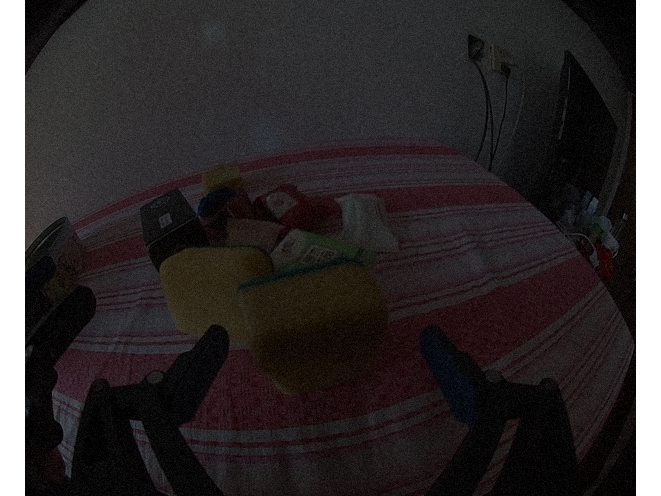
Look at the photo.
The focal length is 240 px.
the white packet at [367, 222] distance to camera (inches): 7.5
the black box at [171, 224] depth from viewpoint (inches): 5.5
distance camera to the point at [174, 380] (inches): 2.2
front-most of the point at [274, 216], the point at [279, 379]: point at [279, 379]
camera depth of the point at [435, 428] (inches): 3.4
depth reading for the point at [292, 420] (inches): 3.7
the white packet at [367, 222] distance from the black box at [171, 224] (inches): 5.9
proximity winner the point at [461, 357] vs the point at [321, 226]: point at [461, 357]
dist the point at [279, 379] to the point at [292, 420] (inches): 1.2
